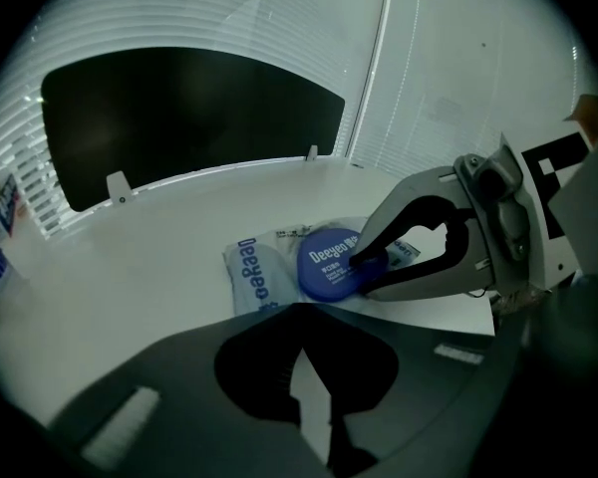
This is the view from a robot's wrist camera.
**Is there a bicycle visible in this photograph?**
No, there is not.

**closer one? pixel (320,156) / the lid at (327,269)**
lid at (327,269)

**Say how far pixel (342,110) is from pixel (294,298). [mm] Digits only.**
643

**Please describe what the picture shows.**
The picture shows two grippers at a white table, one of them at a round blue object resting on a plastic package with blue lettering, with a dark panel and window blinds behind.

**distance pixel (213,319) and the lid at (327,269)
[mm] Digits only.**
99

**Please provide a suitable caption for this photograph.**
A robotic gripper reaches for a round blue item on a white table.

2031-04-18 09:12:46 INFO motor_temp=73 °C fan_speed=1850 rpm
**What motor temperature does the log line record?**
The log line records a motor temperature of 73 °C.

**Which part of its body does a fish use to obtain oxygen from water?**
A fish uses its gills to obtain oxygen from water.

